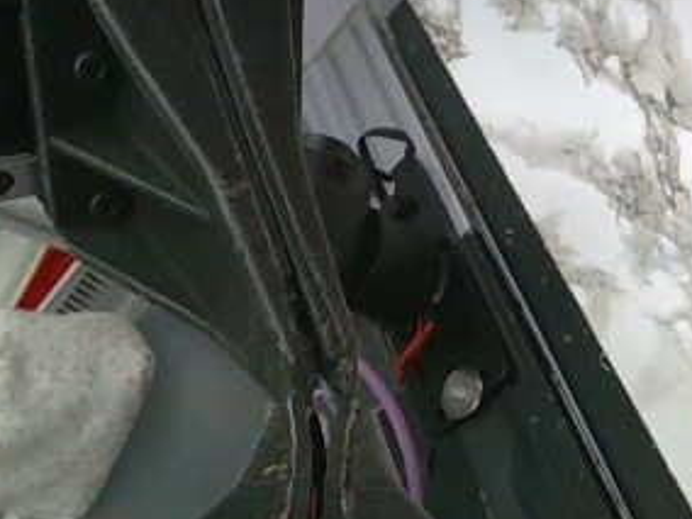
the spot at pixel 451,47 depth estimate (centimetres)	66.9
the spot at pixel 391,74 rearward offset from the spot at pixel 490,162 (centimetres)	12.0
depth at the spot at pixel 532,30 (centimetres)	60.9
